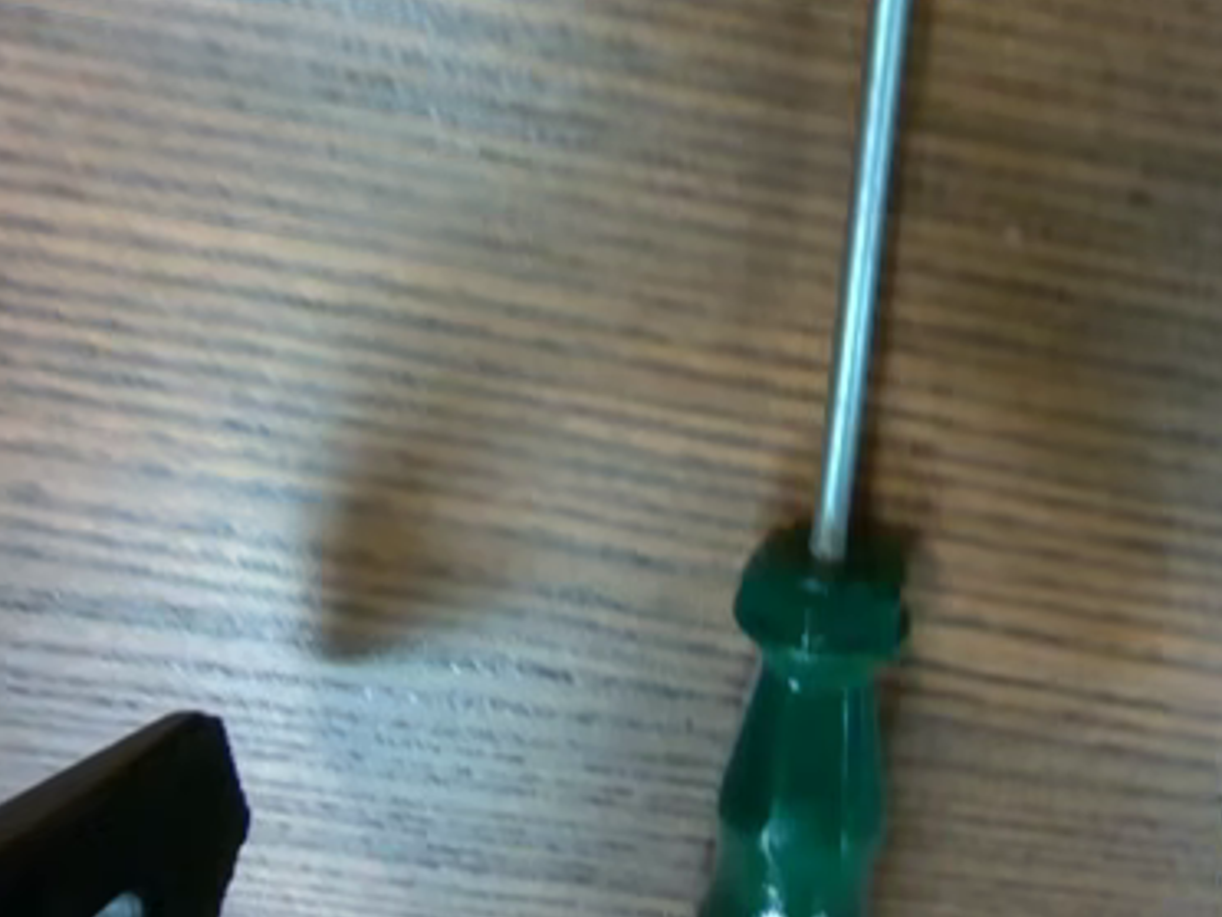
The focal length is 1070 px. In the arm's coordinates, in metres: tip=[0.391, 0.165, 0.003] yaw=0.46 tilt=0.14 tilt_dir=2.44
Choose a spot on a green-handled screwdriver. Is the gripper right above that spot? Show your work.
Green-handled screwdriver: at (819, 596)
Where the gripper would land: (737, 744)
Offset right in the image: about 0.008 m
Offset up in the image: about 0.015 m
Image right, in the arm's axes = (cos(yaw), sin(yaw)) = (cos(0.46), sin(0.46)) = (0.896, 0.444)
Image up, in the arm's axes = (-sin(yaw), cos(yaw)) = (-0.444, 0.896)
Move = offset right * image right + offset up * image up = 0.008 * (0.896, 0.444) + 0.015 * (-0.444, 0.896) = (0.001, 0.017) m
Target = tip + move = (0.391, 0.165) + (0.001, 0.017) = (0.392, 0.182) m
Length of the move = sqrt(0.001^2 + 0.017^2) = 0.017 m
Lined up (within 0.02 m)? 0.017 < 0.02, so yes
